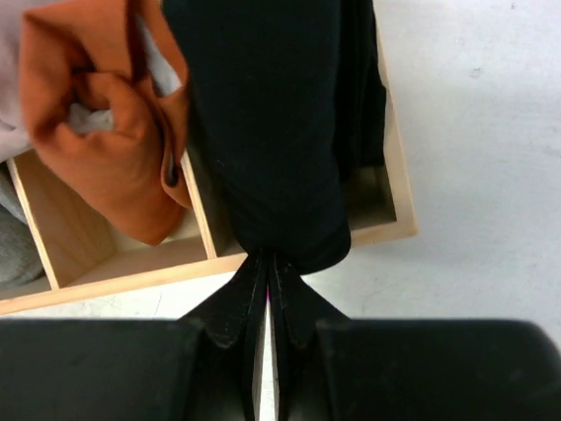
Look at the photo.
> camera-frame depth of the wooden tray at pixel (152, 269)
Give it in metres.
0.162 metres
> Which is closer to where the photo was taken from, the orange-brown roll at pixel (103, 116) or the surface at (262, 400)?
the orange-brown roll at pixel (103, 116)
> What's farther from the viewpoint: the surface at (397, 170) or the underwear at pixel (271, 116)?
the surface at (397, 170)
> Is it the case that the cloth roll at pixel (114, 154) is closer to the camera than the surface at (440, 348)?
no
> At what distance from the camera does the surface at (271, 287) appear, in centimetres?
11.1 centimetres
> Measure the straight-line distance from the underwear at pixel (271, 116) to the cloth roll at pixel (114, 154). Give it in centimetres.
5.6 centimetres
